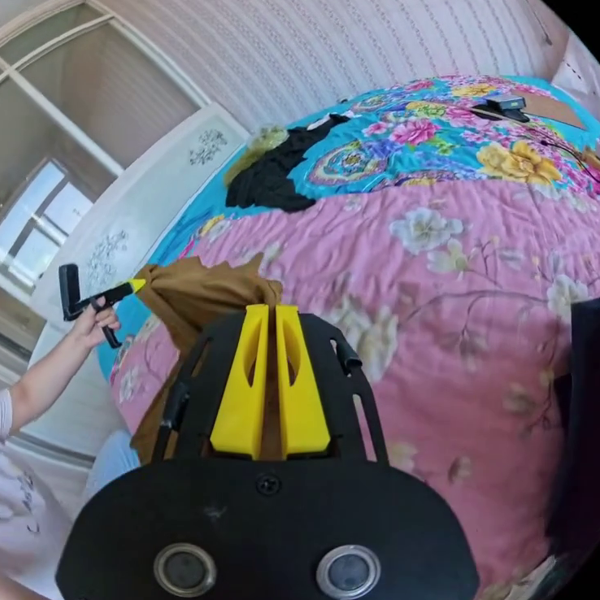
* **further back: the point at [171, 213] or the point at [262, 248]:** The point at [171, 213]
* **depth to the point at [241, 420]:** 62 millimetres
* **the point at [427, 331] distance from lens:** 280 millimetres
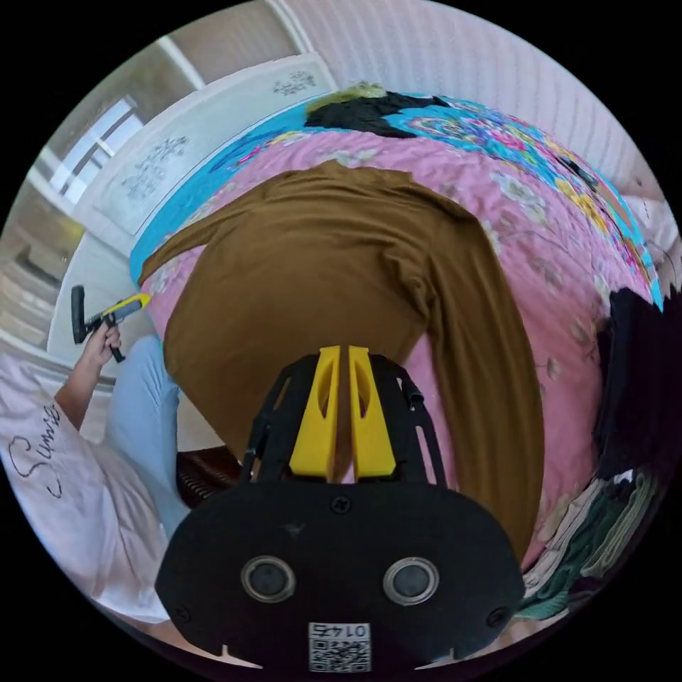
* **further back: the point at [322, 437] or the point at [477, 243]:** The point at [477, 243]
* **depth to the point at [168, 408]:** 360 millimetres
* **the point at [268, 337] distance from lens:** 258 millimetres
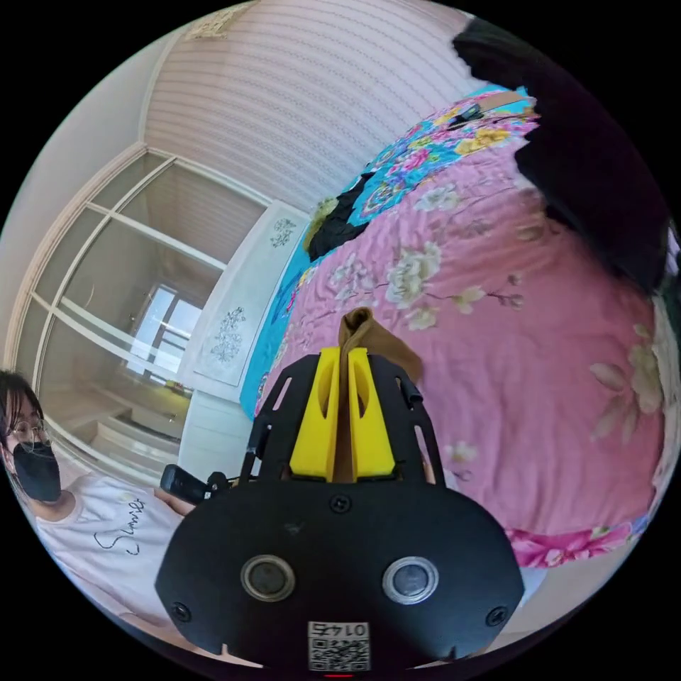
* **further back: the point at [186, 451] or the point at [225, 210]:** The point at [225, 210]
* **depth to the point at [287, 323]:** 1002 millimetres
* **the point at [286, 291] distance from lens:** 1333 millimetres
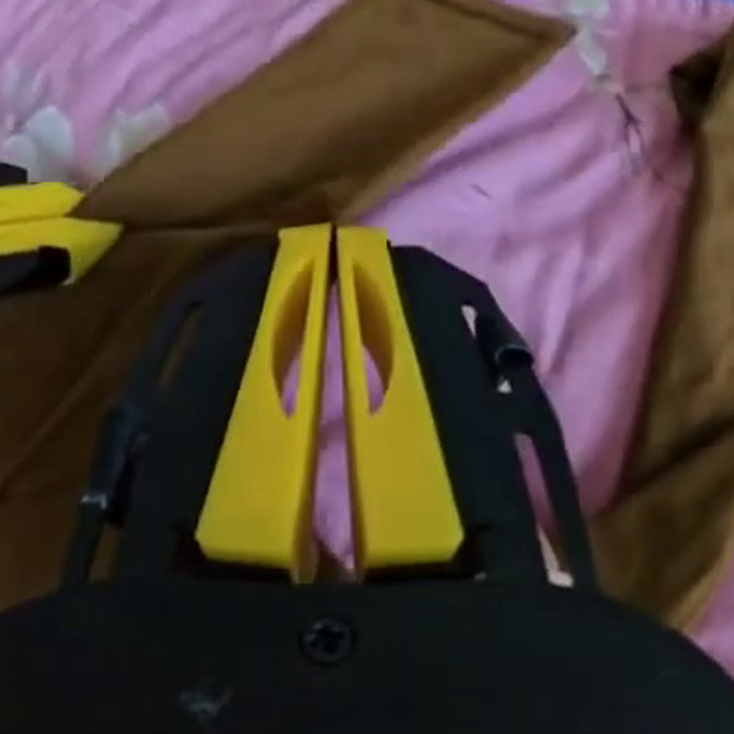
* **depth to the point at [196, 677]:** 49 millimetres
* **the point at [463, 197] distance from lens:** 190 millimetres
